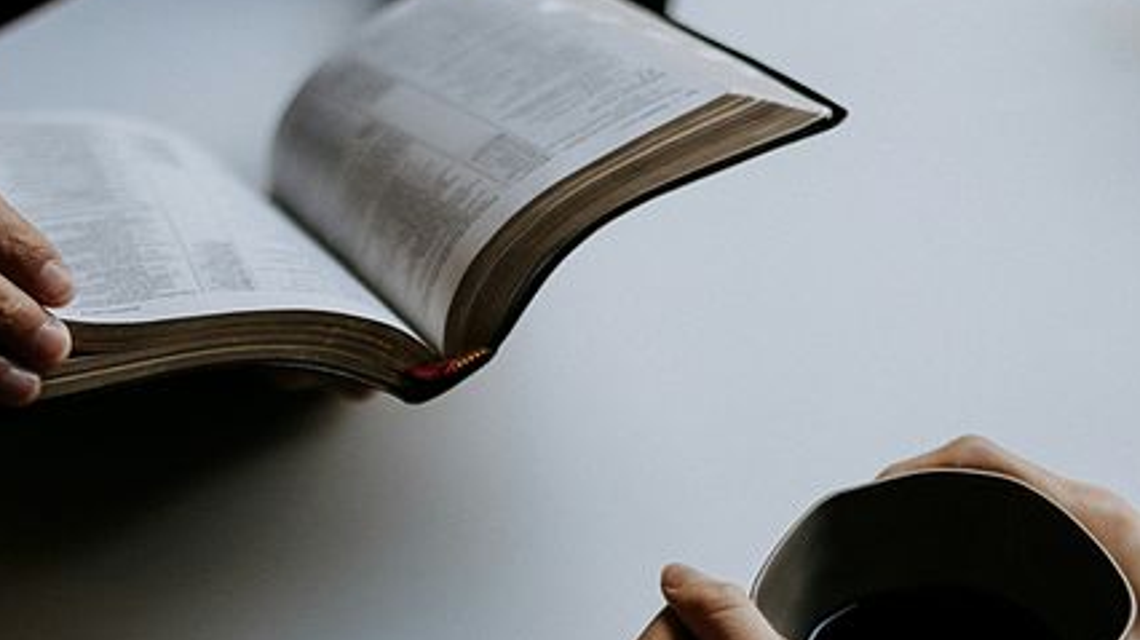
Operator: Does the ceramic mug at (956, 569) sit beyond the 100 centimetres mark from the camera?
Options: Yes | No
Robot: No
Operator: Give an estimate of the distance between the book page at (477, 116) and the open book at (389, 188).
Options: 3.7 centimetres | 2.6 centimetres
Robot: 3.7 centimetres
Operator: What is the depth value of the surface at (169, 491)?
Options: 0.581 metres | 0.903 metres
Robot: 0.903 metres
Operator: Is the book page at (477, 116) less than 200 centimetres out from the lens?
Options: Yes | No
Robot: Yes
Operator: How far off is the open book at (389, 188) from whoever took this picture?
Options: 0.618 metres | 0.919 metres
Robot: 0.919 metres
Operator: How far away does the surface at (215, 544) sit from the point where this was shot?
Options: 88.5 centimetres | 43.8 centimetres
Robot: 88.5 centimetres
